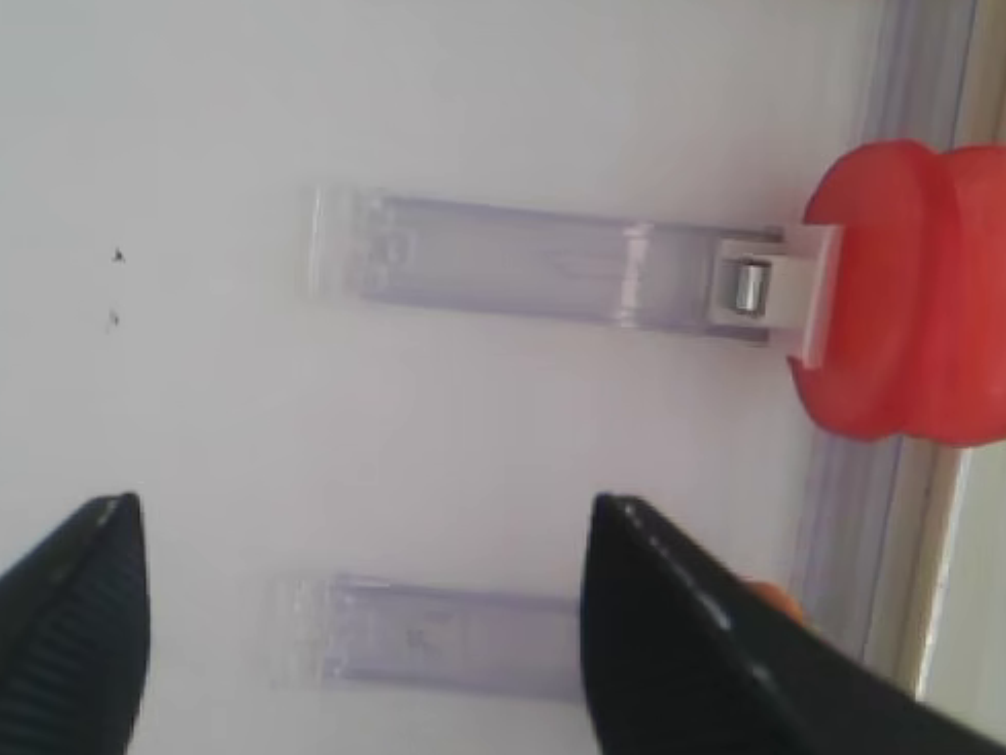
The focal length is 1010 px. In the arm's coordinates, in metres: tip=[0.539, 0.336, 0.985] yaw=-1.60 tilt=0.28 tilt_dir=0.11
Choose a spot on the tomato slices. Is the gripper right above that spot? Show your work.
Tomato slices: pixel (916, 295)
Going straight down, the gripper lands at: (384, 329)
Offset right in the image ≈ 0.126 m
Offset up in the image ≈ 0.018 m
Image right, in the arm's axes = (cos(yaw), sin(yaw)) = (cos(-1.60), sin(-1.60)) = (-0.029, -1.000)
Image up, in the arm's axes = (-sin(yaw), cos(yaw)) = (1.000, -0.029)
Move = offset right × image right + offset up × image up = 0.126 × (-0.029, -1.000) + 0.018 × (1.000, -0.029) = (0.014, -0.127) m
Goal = tip + move = (0.539, 0.336) + (0.014, -0.127) = (0.553, 0.209) m
Distance to move = √(0.014² + (-0.127)²) = 0.128 m
Lined up (within 0.02 m)? 0.128 ≥ 0.02, so no
